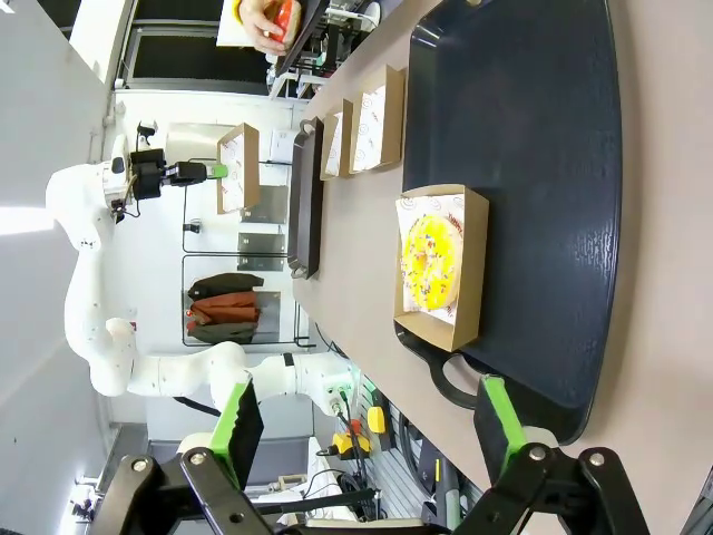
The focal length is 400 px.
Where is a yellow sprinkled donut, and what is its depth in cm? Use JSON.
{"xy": [431, 255], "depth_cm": 37.8}
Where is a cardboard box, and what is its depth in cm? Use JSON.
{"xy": [447, 337], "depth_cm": 36.9}
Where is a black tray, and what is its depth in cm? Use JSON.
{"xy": [514, 117], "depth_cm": 30.8}
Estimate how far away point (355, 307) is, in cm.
69.3
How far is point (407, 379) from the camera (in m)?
0.510
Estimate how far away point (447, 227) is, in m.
0.362
